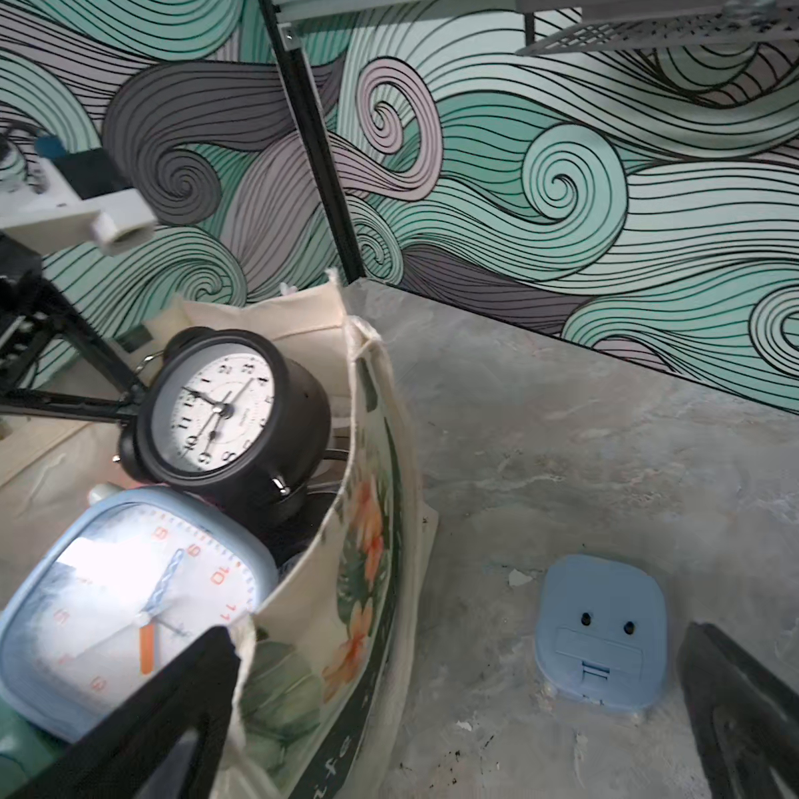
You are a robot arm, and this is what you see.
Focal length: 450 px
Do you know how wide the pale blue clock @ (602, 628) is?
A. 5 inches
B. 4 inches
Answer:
B
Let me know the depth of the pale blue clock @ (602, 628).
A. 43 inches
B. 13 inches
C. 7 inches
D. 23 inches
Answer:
B
